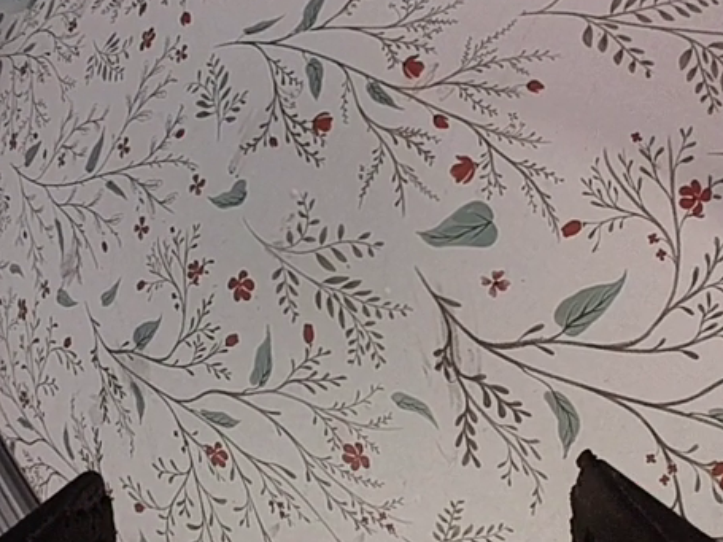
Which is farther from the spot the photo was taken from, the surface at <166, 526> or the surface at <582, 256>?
surface at <166, 526>

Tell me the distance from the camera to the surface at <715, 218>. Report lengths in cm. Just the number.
17.4

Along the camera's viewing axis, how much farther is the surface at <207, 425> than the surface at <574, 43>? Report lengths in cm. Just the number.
8.6

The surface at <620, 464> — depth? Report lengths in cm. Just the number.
18.7

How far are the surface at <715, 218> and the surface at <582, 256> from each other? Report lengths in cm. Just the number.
5.6

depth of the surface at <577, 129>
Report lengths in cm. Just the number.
20.1

